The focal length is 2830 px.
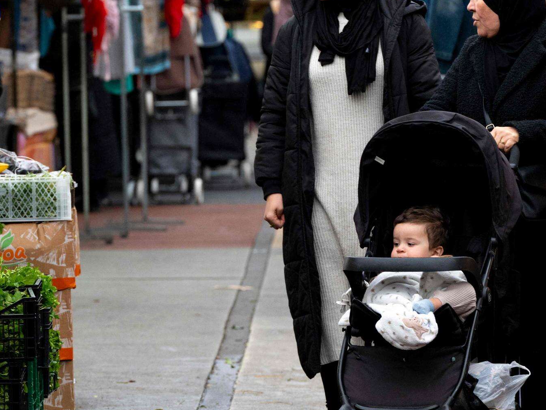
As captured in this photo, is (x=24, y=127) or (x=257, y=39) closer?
(x=24, y=127)

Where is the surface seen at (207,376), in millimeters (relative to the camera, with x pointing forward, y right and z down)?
(13772, -320, 831)

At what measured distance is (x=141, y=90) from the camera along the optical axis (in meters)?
24.2

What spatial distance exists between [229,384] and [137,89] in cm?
1482

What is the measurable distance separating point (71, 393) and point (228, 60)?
2025cm

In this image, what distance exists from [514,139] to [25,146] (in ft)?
43.8

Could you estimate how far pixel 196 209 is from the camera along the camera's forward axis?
29.0 m

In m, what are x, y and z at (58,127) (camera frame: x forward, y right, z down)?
(25.83, -1.96, -0.70)

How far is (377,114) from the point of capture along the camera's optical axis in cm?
1057

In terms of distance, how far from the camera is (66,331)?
11.4 meters

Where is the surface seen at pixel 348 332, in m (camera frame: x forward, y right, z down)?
(9.43, 0.25, 0.42)

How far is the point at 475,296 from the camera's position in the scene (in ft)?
30.7

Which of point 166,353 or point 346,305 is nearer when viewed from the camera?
point 346,305

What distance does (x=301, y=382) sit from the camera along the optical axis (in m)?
13.5

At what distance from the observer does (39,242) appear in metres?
11.3

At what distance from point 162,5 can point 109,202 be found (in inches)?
234

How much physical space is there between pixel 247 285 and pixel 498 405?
10093 millimetres

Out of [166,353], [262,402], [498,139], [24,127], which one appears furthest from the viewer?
[24,127]

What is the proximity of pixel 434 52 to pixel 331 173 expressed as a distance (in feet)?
2.16

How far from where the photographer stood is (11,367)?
9.50m

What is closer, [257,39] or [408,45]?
[408,45]

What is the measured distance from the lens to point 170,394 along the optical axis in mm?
12972

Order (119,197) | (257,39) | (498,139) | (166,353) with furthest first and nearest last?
1. (257,39)
2. (119,197)
3. (166,353)
4. (498,139)
